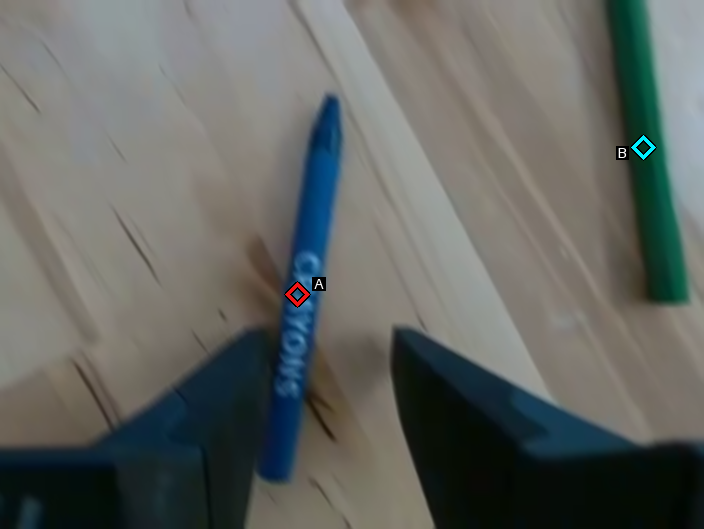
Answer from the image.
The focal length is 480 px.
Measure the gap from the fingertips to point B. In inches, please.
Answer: 3.4
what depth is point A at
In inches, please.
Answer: 4.1
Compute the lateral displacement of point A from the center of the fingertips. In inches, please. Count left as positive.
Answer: 0.3
